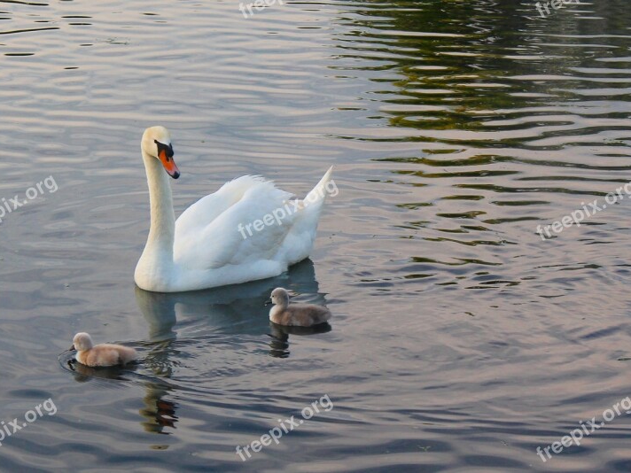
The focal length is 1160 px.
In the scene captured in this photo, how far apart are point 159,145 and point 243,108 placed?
6.57 meters

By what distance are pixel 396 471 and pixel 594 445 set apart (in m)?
1.44

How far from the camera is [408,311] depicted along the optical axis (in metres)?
10.3

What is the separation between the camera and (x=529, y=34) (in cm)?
2259

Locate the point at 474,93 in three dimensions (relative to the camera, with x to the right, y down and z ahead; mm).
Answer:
(2504, -2253, 18217)

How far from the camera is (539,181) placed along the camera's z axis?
14077 millimetres

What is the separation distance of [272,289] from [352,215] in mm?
1906

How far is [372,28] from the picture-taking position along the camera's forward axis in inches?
907

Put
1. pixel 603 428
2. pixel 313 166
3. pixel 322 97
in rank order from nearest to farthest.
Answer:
pixel 603 428, pixel 313 166, pixel 322 97

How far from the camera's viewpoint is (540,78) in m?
19.1

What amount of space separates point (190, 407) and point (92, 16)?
16798 mm

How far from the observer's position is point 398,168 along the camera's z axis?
1462 centimetres

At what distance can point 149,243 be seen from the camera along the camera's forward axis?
11.2 metres

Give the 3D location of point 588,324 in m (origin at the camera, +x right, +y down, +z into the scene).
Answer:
(2.36, 0.76, 9.97)

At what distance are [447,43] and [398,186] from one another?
8.52 metres

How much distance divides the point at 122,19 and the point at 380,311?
15.1 m

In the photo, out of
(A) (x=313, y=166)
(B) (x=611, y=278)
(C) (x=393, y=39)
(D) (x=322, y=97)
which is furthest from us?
(C) (x=393, y=39)

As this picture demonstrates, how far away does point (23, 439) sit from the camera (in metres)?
8.24

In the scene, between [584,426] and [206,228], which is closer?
[584,426]

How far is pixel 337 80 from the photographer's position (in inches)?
748

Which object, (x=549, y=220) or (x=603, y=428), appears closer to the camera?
(x=603, y=428)

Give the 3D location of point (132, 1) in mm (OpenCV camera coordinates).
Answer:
(-4041, -5195, 25510)
